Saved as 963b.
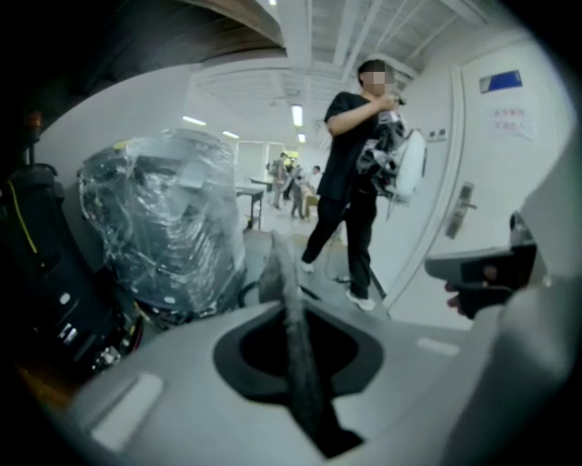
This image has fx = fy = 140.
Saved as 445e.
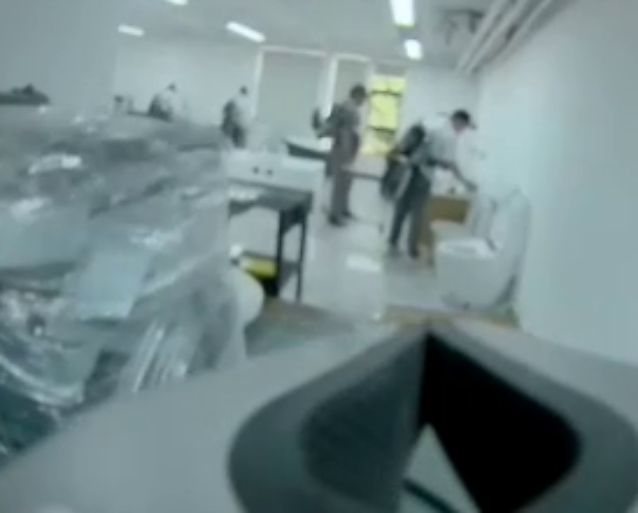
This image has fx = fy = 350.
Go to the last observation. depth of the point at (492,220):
2.8 meters.
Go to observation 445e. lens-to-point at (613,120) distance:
1.2 meters.
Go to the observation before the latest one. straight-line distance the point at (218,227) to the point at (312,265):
1.1 meters.
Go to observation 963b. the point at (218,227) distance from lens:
0.6 meters.
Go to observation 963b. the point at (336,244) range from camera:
2.2 meters.
